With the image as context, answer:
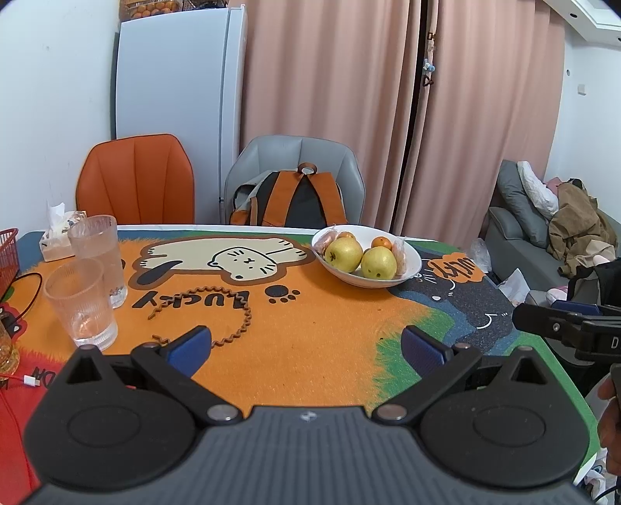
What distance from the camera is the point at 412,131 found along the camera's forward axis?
5.205ft

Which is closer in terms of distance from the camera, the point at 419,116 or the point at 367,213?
the point at 419,116

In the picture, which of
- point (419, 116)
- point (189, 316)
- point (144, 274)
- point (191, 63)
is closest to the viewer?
point (189, 316)

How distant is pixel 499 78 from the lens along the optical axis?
1390 millimetres

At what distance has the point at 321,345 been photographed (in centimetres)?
36.4

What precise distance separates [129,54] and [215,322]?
1.187 m

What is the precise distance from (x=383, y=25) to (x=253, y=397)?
1839mm

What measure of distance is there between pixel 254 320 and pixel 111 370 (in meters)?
0.328

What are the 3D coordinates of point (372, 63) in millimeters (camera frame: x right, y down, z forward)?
(370, -1113, 1343)

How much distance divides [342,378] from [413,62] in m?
1.726

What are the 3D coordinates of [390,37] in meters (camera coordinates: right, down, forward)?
(0.488, -1.298, 1.277)

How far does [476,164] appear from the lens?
1.724 metres

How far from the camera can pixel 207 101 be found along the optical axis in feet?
3.240

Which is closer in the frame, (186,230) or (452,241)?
(186,230)

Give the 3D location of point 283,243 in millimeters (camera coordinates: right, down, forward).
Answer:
(-49, -32, 596)

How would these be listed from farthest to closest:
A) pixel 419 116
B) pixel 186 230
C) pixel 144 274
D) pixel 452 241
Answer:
pixel 452 241
pixel 419 116
pixel 186 230
pixel 144 274

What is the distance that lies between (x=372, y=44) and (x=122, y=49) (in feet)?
4.259

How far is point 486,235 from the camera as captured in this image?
1.970 metres

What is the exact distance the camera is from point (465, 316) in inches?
17.27

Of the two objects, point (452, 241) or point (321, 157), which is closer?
point (321, 157)

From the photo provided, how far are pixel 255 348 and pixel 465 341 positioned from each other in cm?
31.3

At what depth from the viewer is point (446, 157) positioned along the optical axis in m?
1.657

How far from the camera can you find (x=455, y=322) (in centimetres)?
42.6
